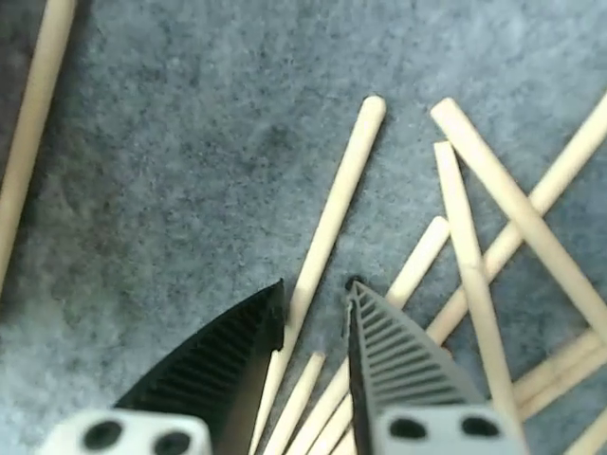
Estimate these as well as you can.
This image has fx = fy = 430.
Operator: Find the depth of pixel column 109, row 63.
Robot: I'd say 10.3 cm.
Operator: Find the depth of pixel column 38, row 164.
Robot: I'd say 11.4 cm.
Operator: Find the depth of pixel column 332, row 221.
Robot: I'd say 10.9 cm.
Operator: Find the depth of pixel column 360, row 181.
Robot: I'd say 10.7 cm.
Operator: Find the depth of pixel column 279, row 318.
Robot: I'd say 11.7 cm.
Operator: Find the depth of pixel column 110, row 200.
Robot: I'd say 11.6 cm.
